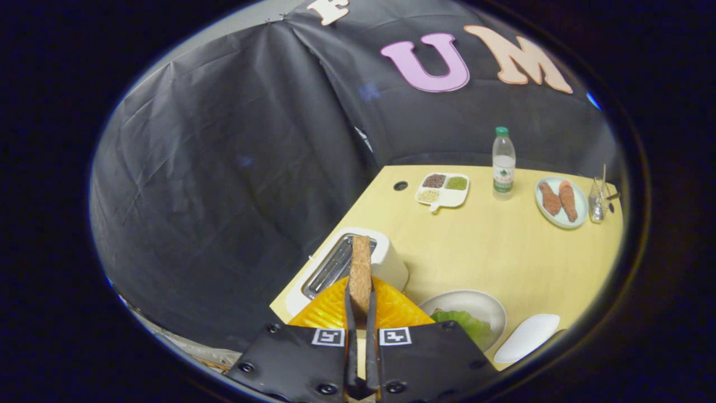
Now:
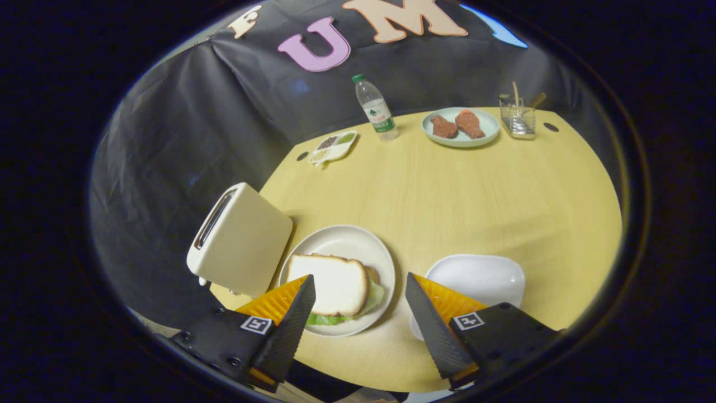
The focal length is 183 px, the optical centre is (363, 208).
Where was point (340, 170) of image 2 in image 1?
[455, 222]
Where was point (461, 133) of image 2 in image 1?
[562, 210]
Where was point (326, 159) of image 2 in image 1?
[440, 205]
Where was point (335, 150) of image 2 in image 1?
[448, 195]
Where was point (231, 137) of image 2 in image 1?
[314, 141]
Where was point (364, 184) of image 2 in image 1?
[485, 249]
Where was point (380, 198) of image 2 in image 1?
[500, 269]
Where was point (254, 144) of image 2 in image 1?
[339, 155]
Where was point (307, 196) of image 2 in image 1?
[419, 244]
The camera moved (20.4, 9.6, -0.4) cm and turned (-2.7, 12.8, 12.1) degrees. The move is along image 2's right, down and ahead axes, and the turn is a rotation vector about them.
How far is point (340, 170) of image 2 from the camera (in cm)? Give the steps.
Match in image 1: (455, 222)
Lens distortion: too large to triangulate
Depth ≈ 47.4 cm
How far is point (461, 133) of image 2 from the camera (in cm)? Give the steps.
Match in image 1: (562, 210)
Lens distortion: too large to triangulate
Depth ≈ 37.2 cm
